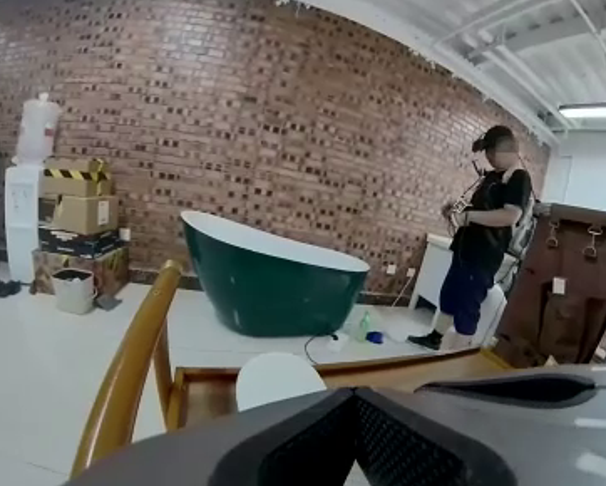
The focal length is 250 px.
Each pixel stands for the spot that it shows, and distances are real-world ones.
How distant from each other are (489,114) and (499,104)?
0.768 feet

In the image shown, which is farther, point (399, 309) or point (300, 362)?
point (399, 309)

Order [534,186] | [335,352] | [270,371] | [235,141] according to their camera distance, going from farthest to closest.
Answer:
1. [534,186]
2. [235,141]
3. [335,352]
4. [270,371]

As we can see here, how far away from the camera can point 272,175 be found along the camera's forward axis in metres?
1.983

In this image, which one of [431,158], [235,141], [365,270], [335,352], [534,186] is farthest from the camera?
[534,186]

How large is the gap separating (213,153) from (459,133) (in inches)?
90.21

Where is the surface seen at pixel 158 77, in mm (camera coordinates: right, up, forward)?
(-1111, 1233, 1655)

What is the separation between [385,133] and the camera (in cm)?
205.4

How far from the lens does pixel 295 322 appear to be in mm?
1560

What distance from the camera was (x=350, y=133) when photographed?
2.008m

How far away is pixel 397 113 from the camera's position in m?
2.028

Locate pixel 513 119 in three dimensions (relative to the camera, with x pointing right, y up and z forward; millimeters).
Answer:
(2407, 1554, 2238)

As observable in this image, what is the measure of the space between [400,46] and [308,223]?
71.99 inches

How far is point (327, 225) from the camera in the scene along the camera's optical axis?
2155mm

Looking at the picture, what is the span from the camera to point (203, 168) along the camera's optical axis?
6.174 feet

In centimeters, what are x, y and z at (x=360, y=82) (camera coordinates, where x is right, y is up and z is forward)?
(44.0, 135.6, 191.9)

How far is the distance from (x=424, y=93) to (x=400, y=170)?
790mm

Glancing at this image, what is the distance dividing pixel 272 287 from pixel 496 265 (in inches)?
51.13

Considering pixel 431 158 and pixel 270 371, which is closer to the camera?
pixel 270 371

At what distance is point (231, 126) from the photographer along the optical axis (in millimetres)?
1845

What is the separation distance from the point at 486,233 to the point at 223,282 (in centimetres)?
149.6

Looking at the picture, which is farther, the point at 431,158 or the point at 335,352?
the point at 431,158

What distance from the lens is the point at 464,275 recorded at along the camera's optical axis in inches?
49.84
